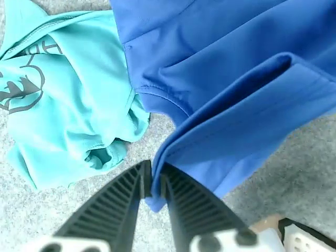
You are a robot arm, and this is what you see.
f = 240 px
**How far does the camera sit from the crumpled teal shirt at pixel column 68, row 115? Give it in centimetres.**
around 22.9cm

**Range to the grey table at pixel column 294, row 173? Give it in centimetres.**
around 22.9cm

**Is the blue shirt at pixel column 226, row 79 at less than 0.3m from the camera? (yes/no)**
yes

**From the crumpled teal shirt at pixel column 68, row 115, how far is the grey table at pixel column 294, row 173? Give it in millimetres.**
around 225mm

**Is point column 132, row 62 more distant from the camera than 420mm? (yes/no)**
no

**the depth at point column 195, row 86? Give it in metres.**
around 0.206m

